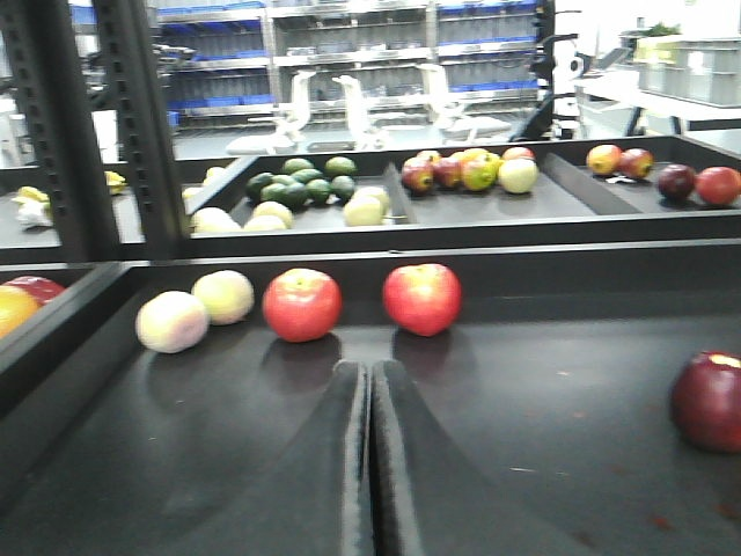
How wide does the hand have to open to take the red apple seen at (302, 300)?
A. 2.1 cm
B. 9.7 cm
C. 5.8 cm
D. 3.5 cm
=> B
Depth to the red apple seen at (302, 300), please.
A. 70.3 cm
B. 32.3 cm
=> A
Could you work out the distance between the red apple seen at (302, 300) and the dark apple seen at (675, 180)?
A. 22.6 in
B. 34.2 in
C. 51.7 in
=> B
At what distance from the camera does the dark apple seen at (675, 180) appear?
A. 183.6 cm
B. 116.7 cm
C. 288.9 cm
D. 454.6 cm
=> B
